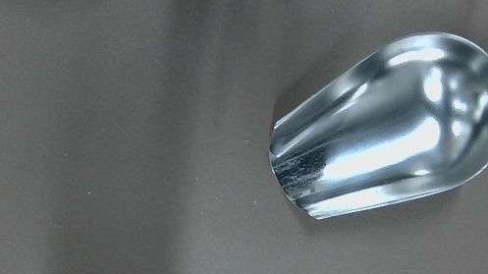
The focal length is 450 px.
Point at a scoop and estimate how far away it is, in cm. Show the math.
Position in the image: (388, 128)
Edge pixels: (400, 38), (443, 191)
Apparent size = √((443 − 400)² + (191 − 38)²) = 159 px
Actual size ≈ 9.8 cm
Depth = focal length × actual size / apparent size = 450 × 9.8 / 159 = 27.7 cm
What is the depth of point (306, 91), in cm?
31.1
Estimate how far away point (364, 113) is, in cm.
29.3
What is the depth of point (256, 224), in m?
0.32
